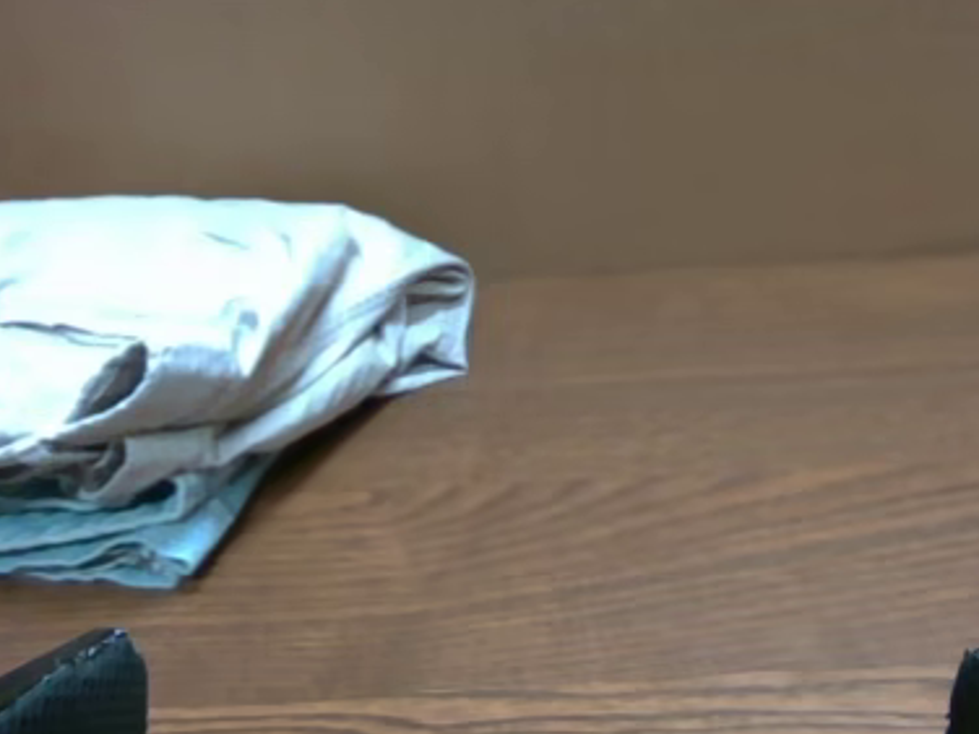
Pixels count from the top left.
the cloth at [27, 391] ahead of fingertips along the gripper's axis ... 25.4 centimetres.
fingertip-to-cloth at [27, 391] lateral offset ... Left by 22.9 centimetres.
